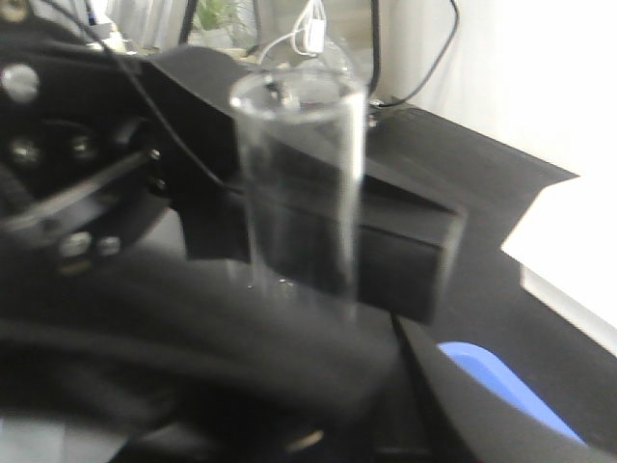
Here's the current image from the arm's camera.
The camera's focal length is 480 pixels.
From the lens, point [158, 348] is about 66 millimetres away.
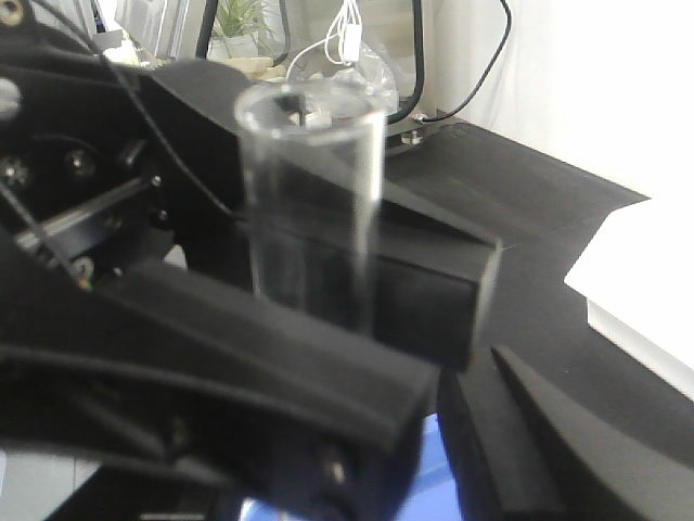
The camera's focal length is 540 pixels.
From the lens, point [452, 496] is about 396 millimetres away.
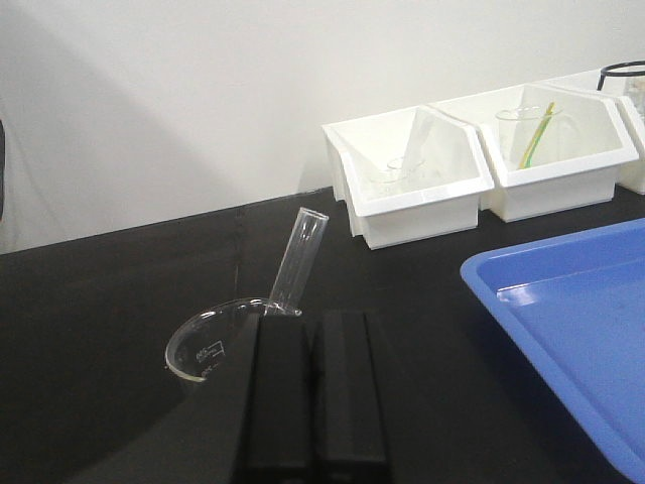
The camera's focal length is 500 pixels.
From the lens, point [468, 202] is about 557 millimetres away.
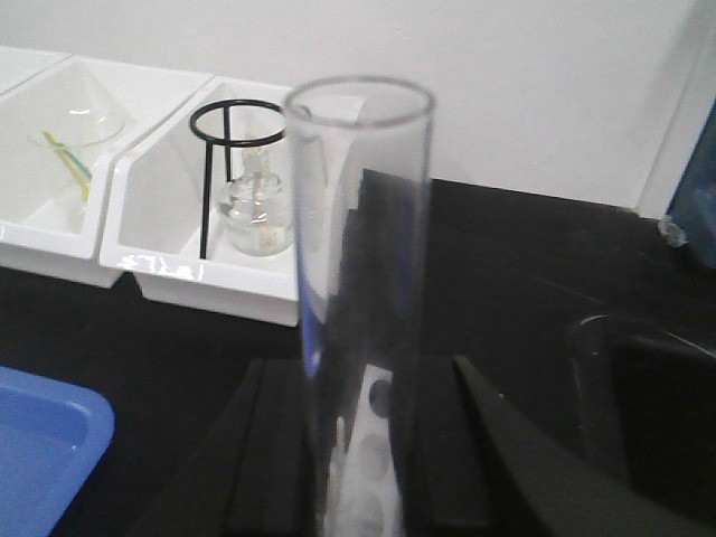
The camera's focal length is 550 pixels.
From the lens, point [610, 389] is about 409 millimetres away.
